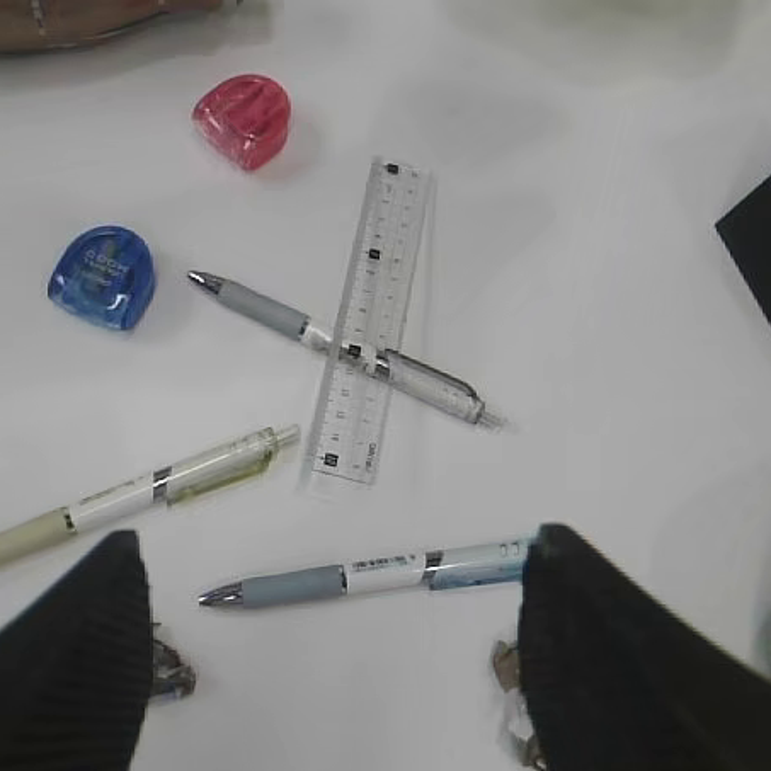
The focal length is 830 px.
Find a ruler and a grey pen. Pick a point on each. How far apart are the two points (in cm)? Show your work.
Ruler: pixel (351, 404), depth ≈ 35.3 cm
Grey pen: pixel (428, 383), depth ≈ 35.4 cm
Gap across the image ≈ 3.4 cm
Depth gap = 35.4 - 35.3 = 0.1 cm
Total distance = sqrt(gap across the image^2 + depth gap^2) = sqrt(3.4^2 + 0.1^2) = 3.4 cm
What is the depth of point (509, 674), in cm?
31.9
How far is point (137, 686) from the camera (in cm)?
10.9
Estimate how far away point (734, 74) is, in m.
0.447
